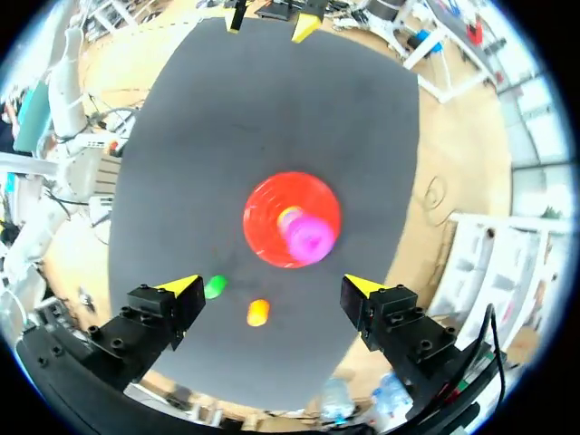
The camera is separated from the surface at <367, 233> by 14 inches.
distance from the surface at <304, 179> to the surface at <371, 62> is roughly 15 inches
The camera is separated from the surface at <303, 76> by 13 inches.
